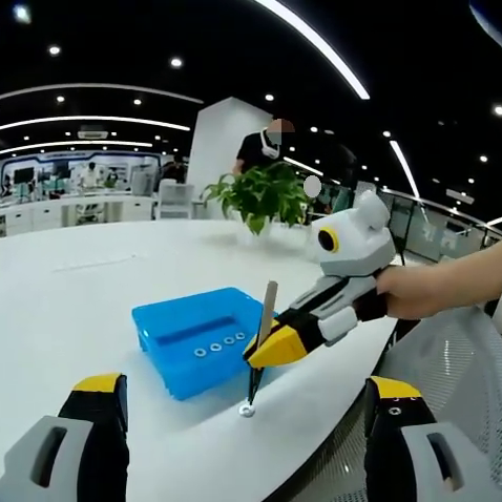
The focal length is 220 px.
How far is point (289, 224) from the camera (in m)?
0.81
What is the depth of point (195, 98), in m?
2.83
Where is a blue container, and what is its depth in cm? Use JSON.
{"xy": [195, 338], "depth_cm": 29.2}
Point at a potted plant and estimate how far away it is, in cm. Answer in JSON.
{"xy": [265, 194], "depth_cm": 72.3}
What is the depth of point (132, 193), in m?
2.92
